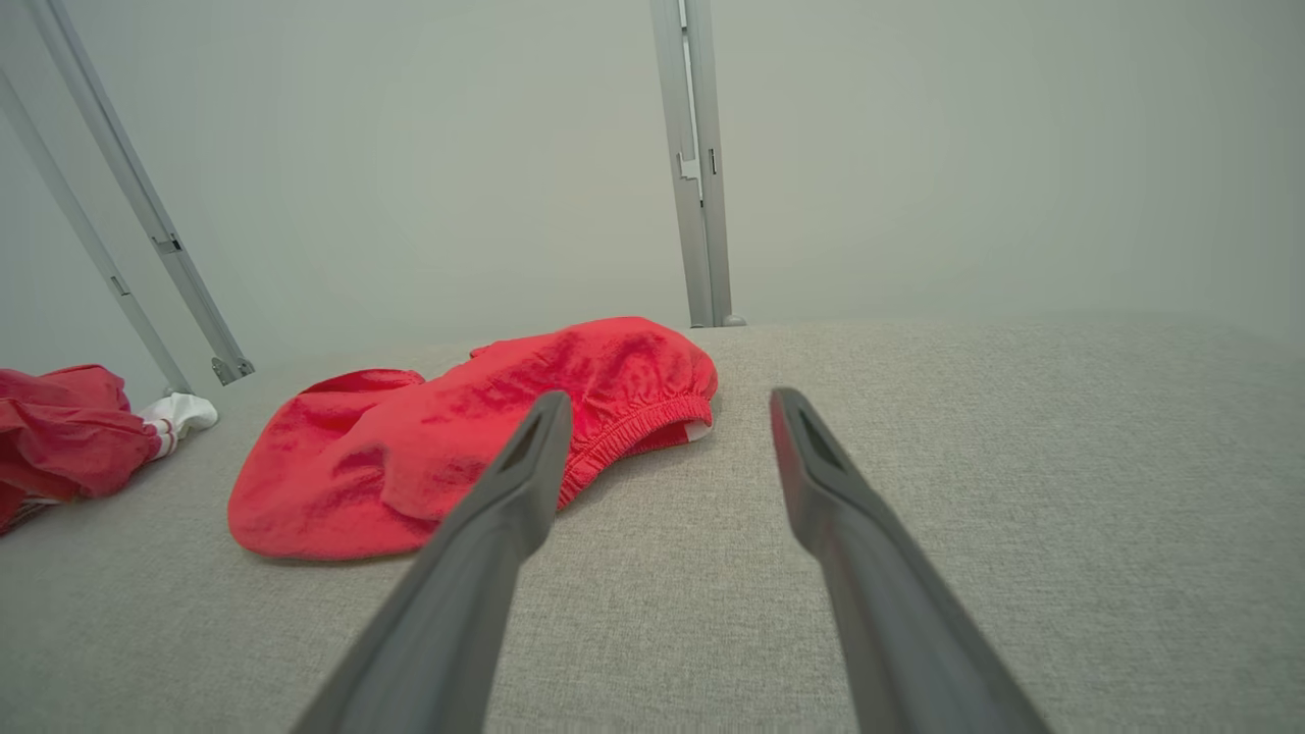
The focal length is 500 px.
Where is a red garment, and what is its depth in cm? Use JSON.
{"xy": [378, 447], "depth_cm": 28.8}
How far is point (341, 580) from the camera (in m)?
0.275
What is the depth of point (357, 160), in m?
0.825
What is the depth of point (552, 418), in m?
0.100
